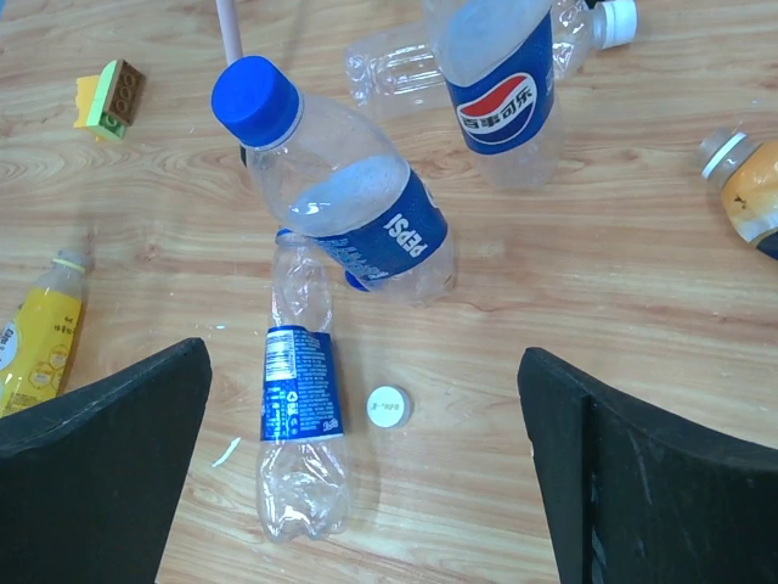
Which is the more compact object in reality, the white cap at x=389, y=406 or the label at x=299, y=388? -> the white cap
Is the width of the blue cap at x=257, y=102 over 2 centimeters? -> yep
Picture-wise, does getting the yellow bottle at x=24, y=365 to the blue cap at x=257, y=102 require moving it down or up? -> up
Look at the blue cap at x=257, y=102. Is the label at x=299, y=388 farther from the camera than that, or closer? -> farther
